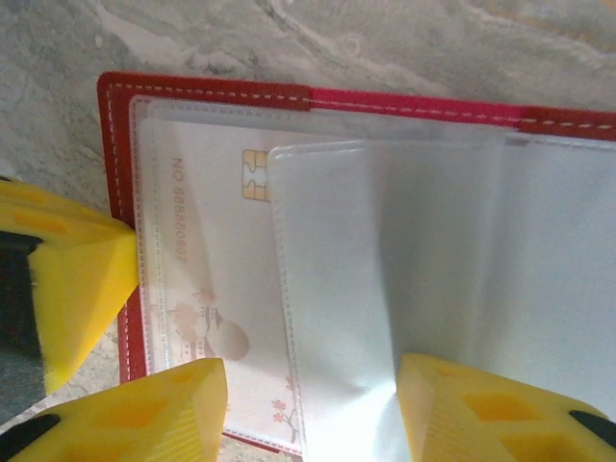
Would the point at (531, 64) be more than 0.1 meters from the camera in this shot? no
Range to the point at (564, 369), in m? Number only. 0.083
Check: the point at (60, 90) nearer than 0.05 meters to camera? no
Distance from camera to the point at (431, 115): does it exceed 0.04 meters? yes
